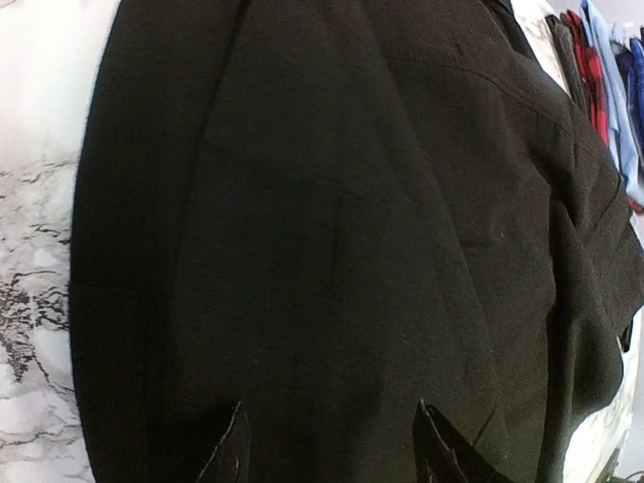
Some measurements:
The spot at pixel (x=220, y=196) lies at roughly 9.1 cm from the camera.
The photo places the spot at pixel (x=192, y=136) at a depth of 8.8 cm.
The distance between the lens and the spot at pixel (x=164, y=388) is 8.5 cm.
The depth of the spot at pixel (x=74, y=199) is 7.9 cm.
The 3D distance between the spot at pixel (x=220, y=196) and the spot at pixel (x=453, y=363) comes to 10.6 cm.
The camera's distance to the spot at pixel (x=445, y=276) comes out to 12.4 cm.
